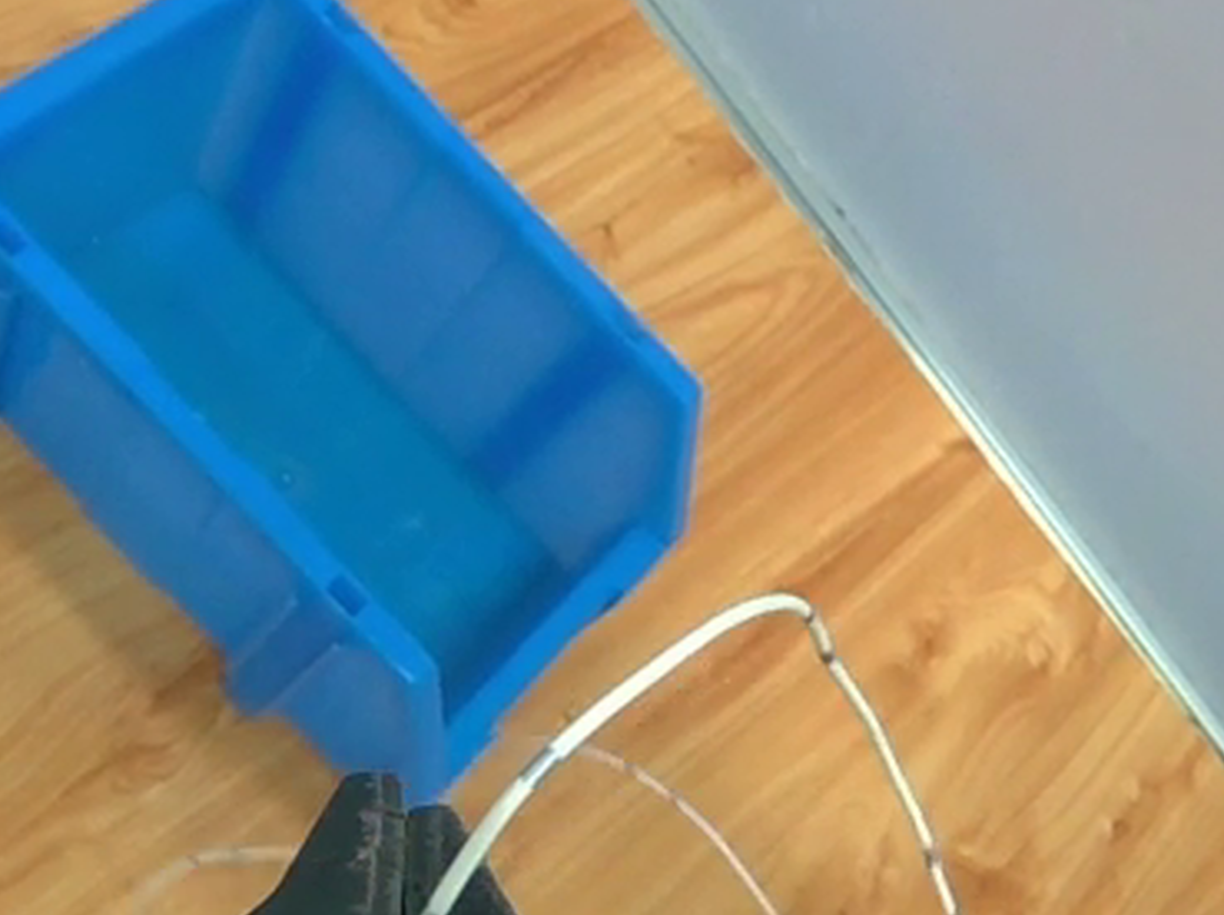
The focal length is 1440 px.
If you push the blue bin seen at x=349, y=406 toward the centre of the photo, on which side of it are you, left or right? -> Left.
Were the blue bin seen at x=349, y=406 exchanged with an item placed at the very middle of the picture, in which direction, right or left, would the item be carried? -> Left.
